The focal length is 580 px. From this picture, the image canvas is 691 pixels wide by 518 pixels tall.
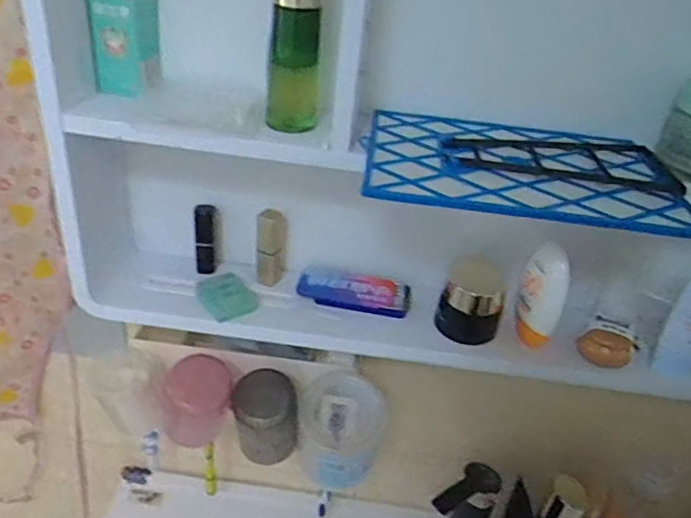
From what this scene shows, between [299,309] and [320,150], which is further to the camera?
[299,309]

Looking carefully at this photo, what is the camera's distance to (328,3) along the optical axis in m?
0.421

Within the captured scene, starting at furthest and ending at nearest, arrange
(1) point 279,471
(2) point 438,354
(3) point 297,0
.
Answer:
(1) point 279,471 > (2) point 438,354 > (3) point 297,0

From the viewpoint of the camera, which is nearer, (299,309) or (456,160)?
(456,160)

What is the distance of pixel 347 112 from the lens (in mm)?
425

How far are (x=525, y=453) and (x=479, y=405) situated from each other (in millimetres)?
92

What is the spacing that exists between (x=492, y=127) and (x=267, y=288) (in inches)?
10.33

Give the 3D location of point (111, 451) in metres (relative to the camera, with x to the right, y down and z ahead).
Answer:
(-0.327, 0.269, 0.812)

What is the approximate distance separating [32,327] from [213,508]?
1.082 ft

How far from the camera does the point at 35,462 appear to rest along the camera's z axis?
82.9 cm

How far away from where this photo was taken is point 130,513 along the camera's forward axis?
75.9cm

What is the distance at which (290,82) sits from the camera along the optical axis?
45.3cm

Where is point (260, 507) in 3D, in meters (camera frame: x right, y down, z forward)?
(-0.114, 0.332, 0.781)

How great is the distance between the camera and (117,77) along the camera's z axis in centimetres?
48.1

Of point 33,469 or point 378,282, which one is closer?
point 378,282

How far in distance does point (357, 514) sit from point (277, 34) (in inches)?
24.88

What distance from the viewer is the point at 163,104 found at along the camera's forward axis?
0.459 meters

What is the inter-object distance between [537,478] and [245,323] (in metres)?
0.449

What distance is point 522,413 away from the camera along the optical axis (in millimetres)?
685

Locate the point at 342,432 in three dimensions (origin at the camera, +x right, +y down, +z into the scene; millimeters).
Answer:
(-3, 189, 636)

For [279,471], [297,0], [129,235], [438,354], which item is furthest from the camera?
[279,471]

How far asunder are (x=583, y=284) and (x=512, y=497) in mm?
264

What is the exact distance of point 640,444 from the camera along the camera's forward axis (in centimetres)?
66.7
